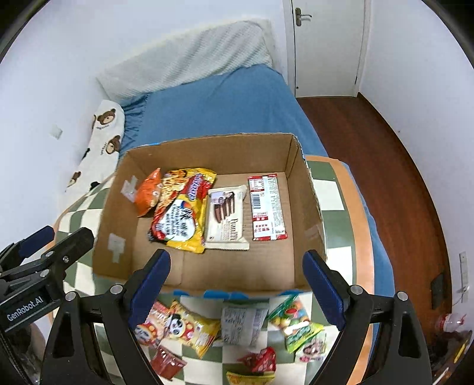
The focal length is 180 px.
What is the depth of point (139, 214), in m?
0.334
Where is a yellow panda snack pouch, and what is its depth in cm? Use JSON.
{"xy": [192, 329], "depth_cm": 24.0}
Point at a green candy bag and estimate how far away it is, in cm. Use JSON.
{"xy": [296, 322], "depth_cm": 24.0}
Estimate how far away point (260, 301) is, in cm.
26.5
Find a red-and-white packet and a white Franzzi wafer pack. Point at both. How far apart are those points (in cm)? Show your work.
Red-and-white packet: pixel (267, 207), depth ~ 32.4 cm
White Franzzi wafer pack: pixel (227, 218), depth ~ 30.4 cm
Gap across the image ~ 7.2 cm
Depth gap = 32.4 - 30.4 = 2.0 cm
Distance = sqrt(gap across the image**2 + depth gap**2) = sqrt(7.2**2 + 2.0**2) = 7.5 cm
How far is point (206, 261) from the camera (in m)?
0.299
